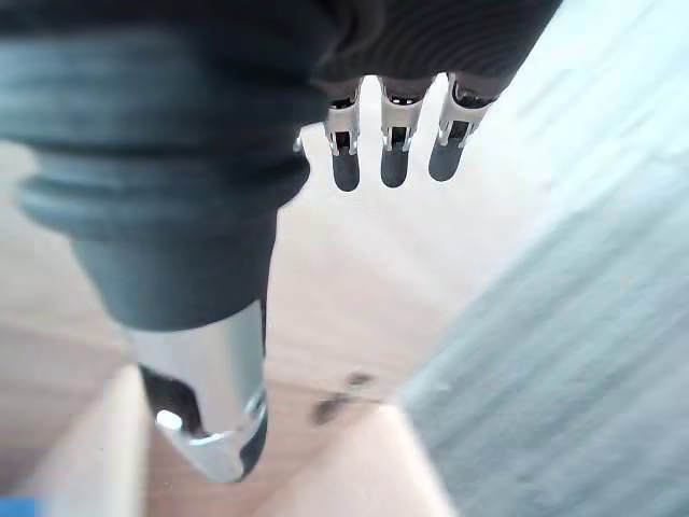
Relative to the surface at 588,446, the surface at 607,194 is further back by 6.7 centimeters.
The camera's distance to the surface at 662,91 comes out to 48.0 centimeters.
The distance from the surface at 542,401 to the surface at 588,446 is 7.1 centimeters.
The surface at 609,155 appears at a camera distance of 50.5 centimeters.
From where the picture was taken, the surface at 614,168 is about 49.6 centimeters away.
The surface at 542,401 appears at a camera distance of 48.3 centimeters.
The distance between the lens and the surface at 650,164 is 47.0 centimeters.
